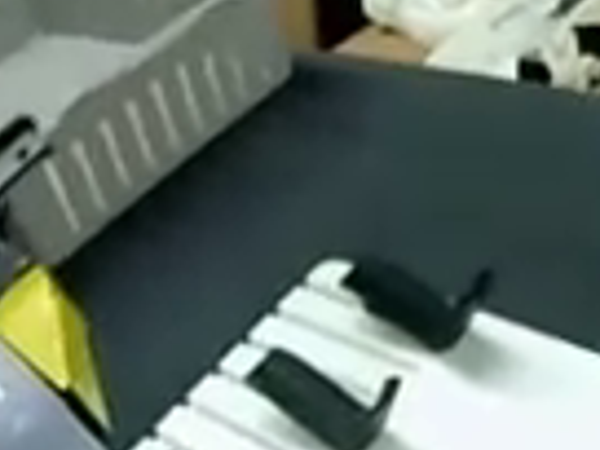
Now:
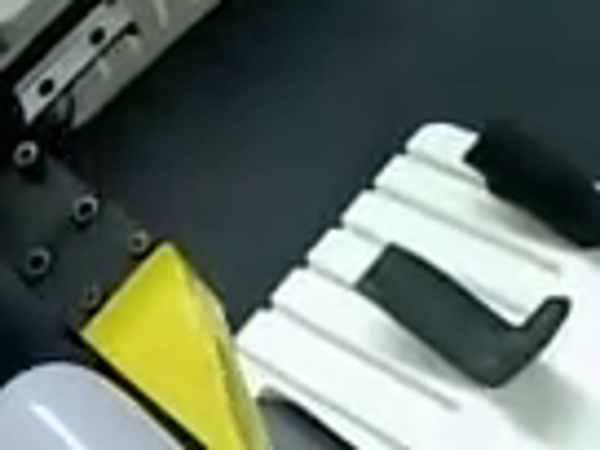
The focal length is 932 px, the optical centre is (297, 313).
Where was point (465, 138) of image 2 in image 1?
[344, 268]
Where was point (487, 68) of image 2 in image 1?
[383, 215]
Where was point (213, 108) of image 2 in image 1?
[159, 253]
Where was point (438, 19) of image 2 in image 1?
[347, 179]
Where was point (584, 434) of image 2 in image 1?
out of view
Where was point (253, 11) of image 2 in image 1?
[199, 175]
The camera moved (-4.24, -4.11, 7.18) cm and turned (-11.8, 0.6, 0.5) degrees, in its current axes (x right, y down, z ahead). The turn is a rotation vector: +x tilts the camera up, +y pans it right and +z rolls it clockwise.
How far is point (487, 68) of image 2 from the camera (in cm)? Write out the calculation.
Match in image 1: (383, 215)
Lens distortion: too large to triangulate
Estimated depth ≈ 37.3 cm
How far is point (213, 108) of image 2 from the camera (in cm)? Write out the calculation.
Match in image 1: (159, 253)
Lens distortion: small
With the camera's turn undone = (159, 253) rotated by (11.8, -0.6, -0.5) degrees = (143, 56)
Disparity in x = 143 - 213 = -70 px
Pixels from centre = 143 - 297 = -154 px
Depth = (focal length · move right - pixels from centre · move ahead) / disparity = (932 · (-4.24) - (-154) · 7.18) / (-70) = (-3951.68 - (-1105.72)) / (-70) = -2845.96 / (-70) = 40.7 cm
